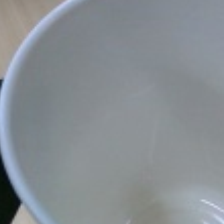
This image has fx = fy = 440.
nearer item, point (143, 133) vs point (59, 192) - Point (59, 192).
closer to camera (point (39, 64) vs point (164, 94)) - Point (39, 64).
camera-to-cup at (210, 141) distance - 120 millimeters.
